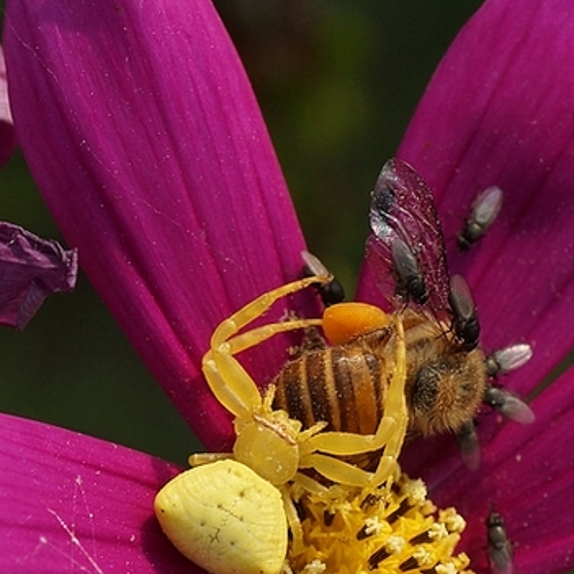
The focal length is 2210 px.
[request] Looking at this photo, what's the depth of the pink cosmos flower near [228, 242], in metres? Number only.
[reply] 0.113
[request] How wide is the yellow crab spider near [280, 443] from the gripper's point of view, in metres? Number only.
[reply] 0.010
